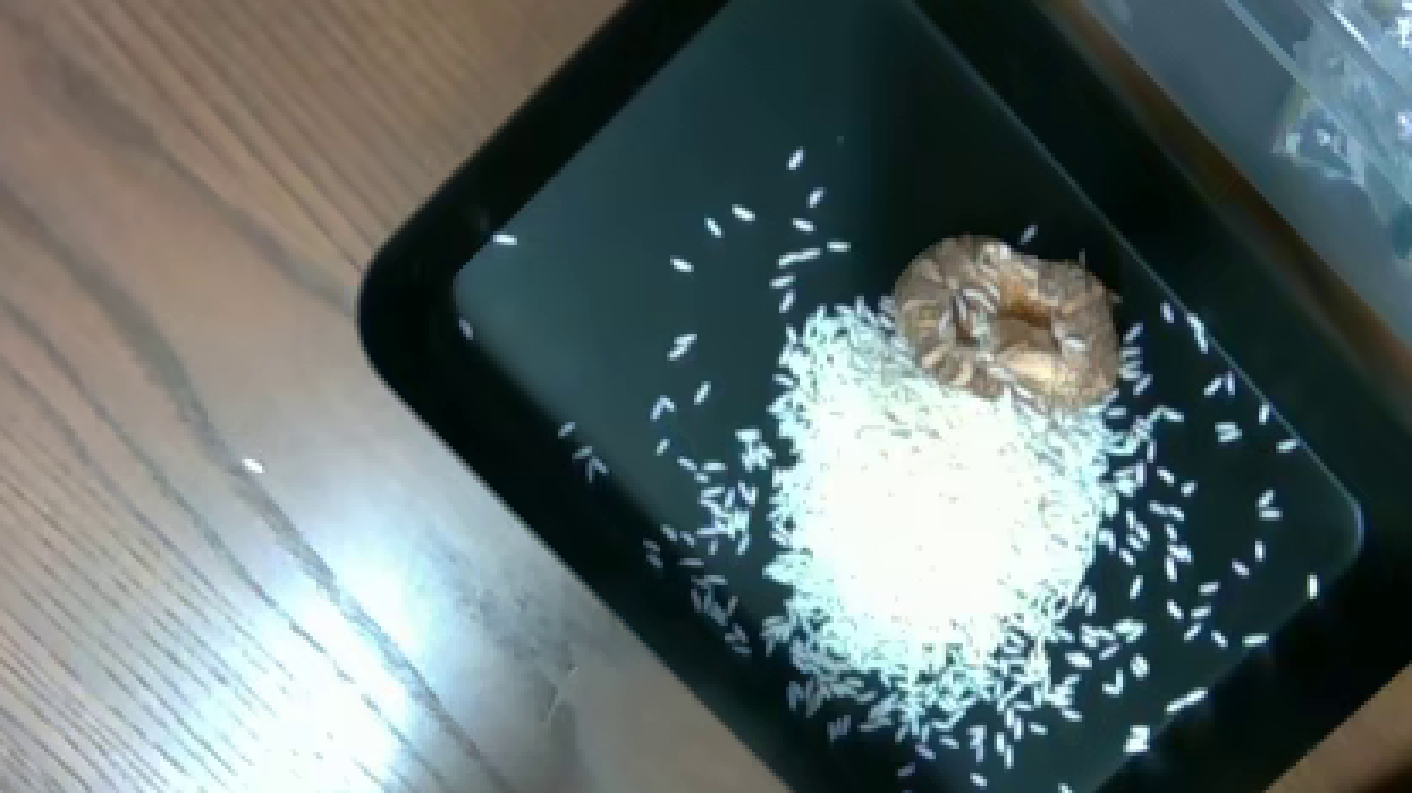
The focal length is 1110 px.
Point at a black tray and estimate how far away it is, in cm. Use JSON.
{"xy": [838, 42], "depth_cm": 31.1}
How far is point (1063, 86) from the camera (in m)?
0.299
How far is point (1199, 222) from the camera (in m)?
0.302
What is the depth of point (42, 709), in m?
0.340
